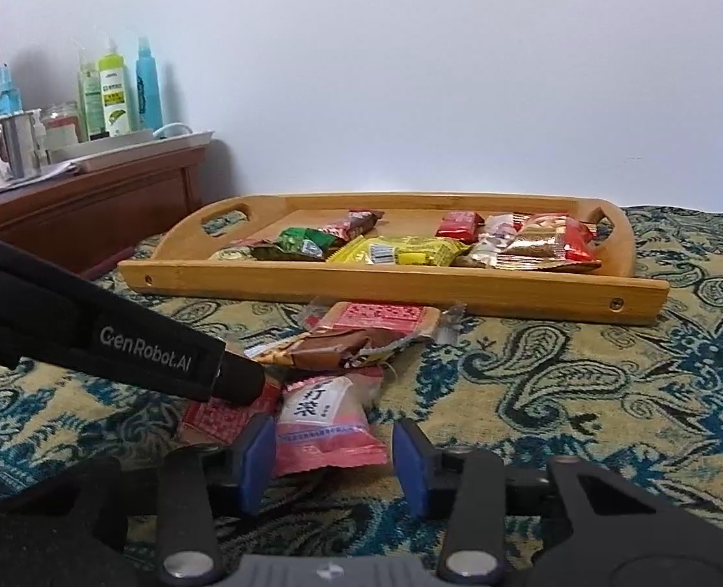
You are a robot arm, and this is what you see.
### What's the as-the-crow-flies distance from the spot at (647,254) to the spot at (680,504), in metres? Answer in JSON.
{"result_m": 0.280}

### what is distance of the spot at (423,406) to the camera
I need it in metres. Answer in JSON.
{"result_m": 0.207}

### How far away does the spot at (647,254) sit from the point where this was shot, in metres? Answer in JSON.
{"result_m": 0.361}

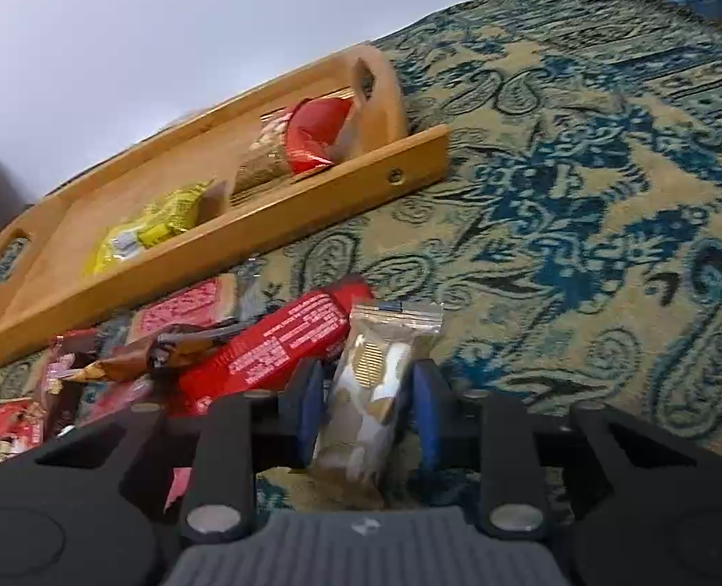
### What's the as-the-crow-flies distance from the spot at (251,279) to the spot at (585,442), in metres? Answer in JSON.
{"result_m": 0.199}

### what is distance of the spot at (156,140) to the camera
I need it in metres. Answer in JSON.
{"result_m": 0.458}

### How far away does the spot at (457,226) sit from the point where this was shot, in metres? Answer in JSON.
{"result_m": 0.226}

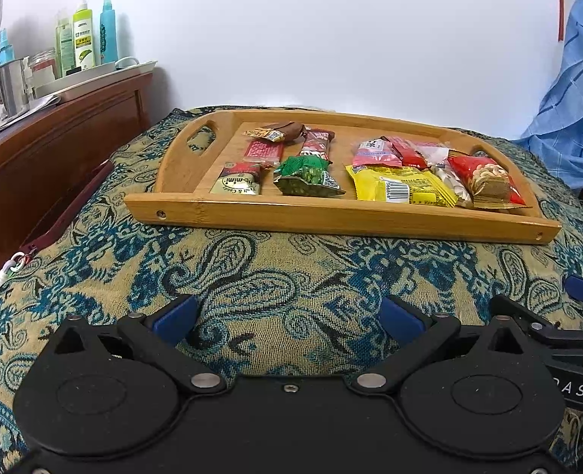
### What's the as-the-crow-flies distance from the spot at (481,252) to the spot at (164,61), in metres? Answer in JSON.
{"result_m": 0.689}

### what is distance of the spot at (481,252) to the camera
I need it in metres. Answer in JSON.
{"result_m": 0.186}

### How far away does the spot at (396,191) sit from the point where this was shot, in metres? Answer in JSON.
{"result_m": 0.202}

